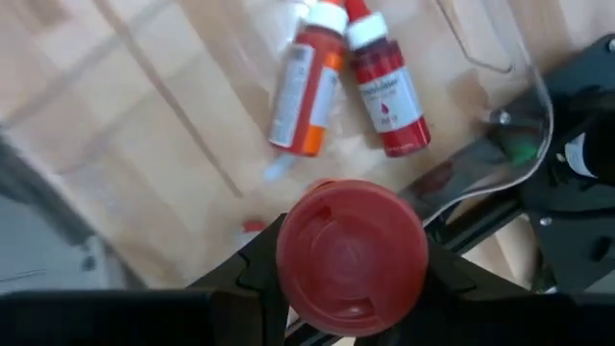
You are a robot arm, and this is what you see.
What's the straight-line gap from fingertip to the red-capped bottle @ column 352, row 255?
A. 0.025 m
B. 0.077 m
C. 0.053 m
D. 0.037 m
D.

